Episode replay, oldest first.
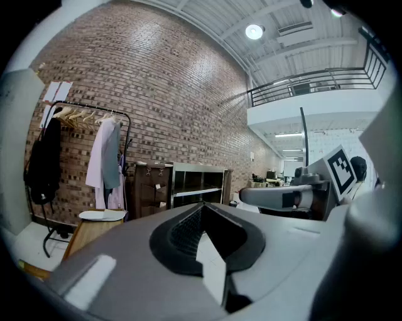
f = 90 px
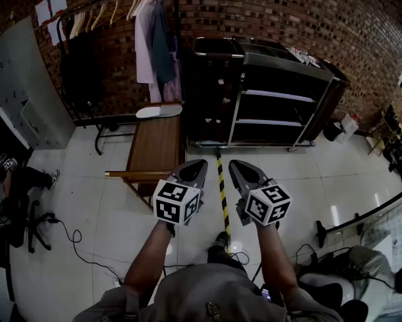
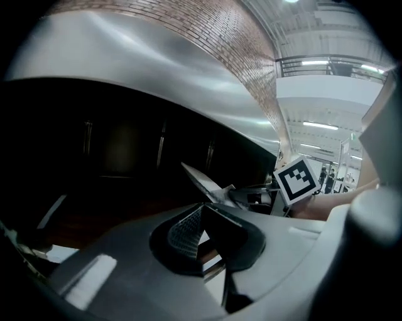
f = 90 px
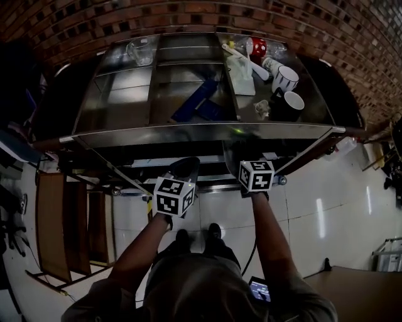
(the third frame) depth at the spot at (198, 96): 0.08 meters
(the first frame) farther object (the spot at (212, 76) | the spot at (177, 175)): the spot at (212, 76)
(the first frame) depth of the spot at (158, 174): 0.76 meters
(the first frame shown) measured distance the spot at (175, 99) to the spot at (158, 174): 1.22 meters
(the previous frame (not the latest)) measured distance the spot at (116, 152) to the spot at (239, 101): 0.51 meters
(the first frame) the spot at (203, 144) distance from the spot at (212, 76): 1.72 meters
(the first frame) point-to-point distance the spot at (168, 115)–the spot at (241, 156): 2.19 meters
